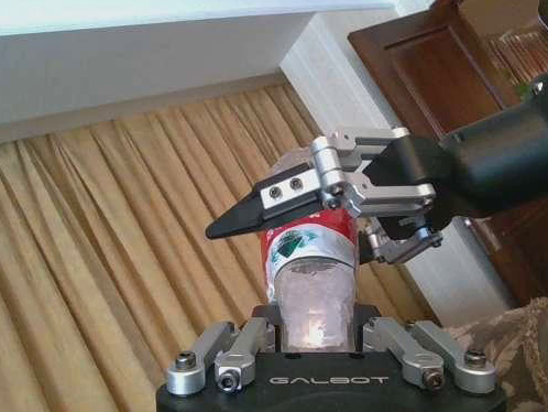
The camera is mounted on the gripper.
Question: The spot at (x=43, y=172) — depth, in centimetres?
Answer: 212.0 cm

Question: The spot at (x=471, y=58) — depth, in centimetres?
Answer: 235.8 cm

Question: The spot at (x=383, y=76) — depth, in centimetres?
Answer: 211.3 cm

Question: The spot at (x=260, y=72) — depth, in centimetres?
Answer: 263.0 cm

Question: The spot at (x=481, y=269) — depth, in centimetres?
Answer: 202.9 cm

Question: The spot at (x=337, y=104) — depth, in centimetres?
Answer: 238.4 cm

